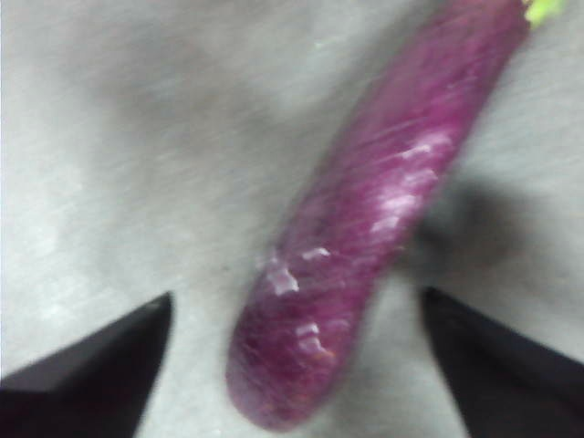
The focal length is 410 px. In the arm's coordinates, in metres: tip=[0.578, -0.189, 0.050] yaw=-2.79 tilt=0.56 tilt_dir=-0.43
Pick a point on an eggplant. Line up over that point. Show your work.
Eggplant: pixel (365, 246)
Where the gripper would land: (298, 303)
Gap right in the picture ≈ 0.025 m
Gap up in the picture ≈ 0.019 m
Picture right, in the arm's axes = (cos(yaw), sin(yaw)) = (cos(-2.79), sin(-2.79)) = (-0.939, -0.344)
Picture up, in the arm's axes = (-sin(yaw), cos(yaw)) = (0.344, -0.939)
Move = gap right × picture right + gap up × picture up = 0.025 × (-0.939, -0.344) + 0.019 × (0.344, -0.939) = (-0.017, -0.026) m
New position = tip + move = (0.578, -0.189) + (-0.017, -0.026) = (0.561, -0.215) m
Length of the move = √((-0.017)² + (-0.026)²) = 0.031 m
Lined up already (within 0.02 m)? 0.031 ≥ 0.02, so no
